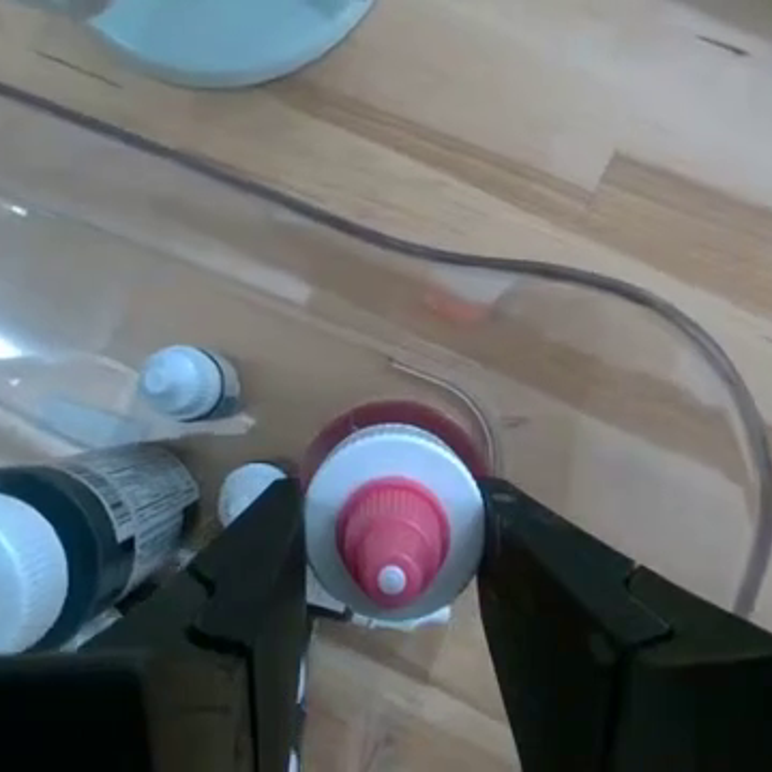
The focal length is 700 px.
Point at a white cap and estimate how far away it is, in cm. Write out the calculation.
Position in the image: (181, 384)
Edge pixels: (144, 363), (219, 400)
Size in the image = √((219 − 144)² + (400 − 363)²) = 84 px
True size ≈ 2.1 cm
Depth = focal length × true size / size in the image = 700 × 2.1 / 84 = 17.5 cm
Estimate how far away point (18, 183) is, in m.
0.205
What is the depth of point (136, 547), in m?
0.144
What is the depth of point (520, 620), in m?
0.081
